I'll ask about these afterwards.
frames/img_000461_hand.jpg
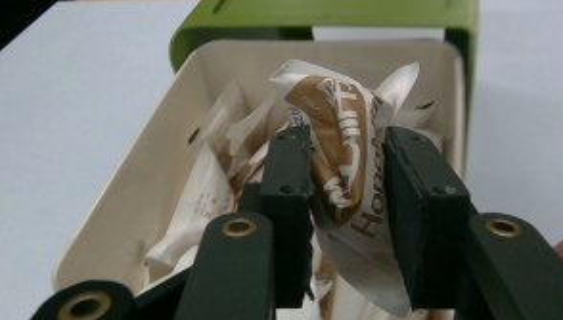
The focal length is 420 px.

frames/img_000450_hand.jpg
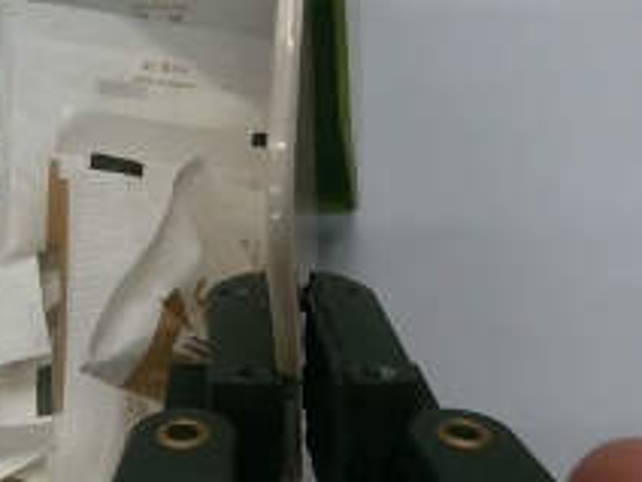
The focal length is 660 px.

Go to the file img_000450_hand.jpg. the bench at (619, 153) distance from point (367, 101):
77 mm.
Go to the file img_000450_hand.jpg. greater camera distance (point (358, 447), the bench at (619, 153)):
The bench at (619, 153).
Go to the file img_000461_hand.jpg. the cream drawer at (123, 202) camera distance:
179 mm.
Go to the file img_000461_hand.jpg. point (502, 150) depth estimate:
264 mm.
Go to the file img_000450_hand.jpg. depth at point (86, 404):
93 mm.
